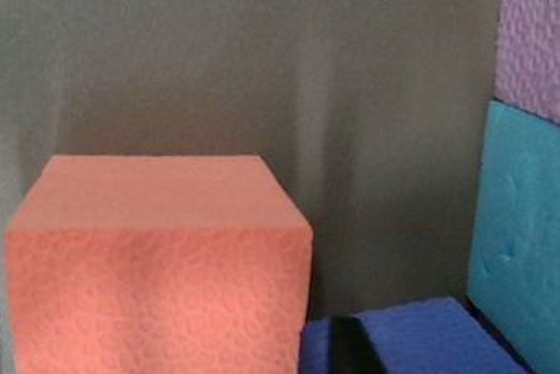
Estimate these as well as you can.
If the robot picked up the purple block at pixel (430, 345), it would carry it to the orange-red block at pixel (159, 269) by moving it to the left in the frame.
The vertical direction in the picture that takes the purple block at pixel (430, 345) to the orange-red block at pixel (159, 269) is up.
